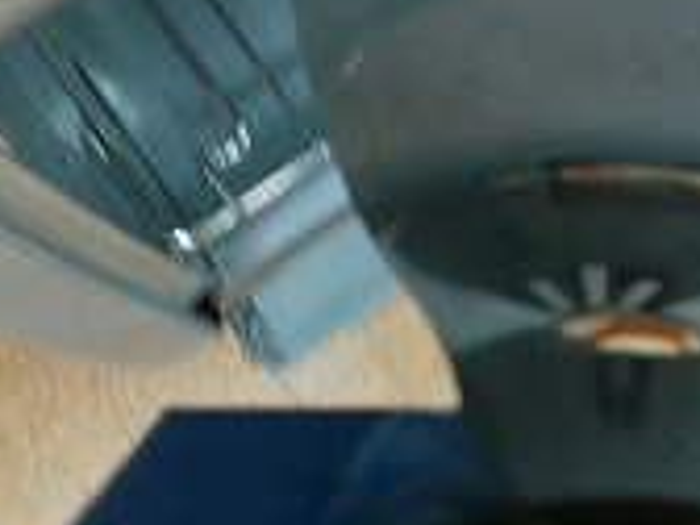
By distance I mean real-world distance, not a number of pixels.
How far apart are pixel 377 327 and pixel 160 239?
13.6cm

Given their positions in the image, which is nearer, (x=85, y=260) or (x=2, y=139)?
(x=2, y=139)

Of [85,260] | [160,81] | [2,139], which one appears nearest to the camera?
[2,139]

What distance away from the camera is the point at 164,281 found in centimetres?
26.4

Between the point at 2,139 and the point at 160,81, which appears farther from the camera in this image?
the point at 160,81

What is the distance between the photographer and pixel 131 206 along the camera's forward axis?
258 millimetres

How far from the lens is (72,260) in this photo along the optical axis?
0.224m

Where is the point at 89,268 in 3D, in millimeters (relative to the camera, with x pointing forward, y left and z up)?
(231, 45, -1)

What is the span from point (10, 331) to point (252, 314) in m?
0.098

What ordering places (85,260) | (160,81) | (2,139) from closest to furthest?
(2,139)
(85,260)
(160,81)

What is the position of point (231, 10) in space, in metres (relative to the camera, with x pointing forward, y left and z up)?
(0.268, 0.024, 0.052)

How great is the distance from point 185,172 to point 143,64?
0.025m

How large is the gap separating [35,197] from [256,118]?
71 mm

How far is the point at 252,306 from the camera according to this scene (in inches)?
12.48

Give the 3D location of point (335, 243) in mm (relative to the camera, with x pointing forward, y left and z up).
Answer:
(316, 4, 5)

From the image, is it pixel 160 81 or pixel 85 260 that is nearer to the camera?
pixel 85 260

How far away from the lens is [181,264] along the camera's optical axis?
26.7 centimetres

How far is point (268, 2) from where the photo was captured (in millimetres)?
266

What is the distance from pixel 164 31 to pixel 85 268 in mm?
66

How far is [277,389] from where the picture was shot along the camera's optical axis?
0.387 metres

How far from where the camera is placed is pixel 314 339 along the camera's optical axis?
0.320 meters

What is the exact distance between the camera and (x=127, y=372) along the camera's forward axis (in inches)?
15.43
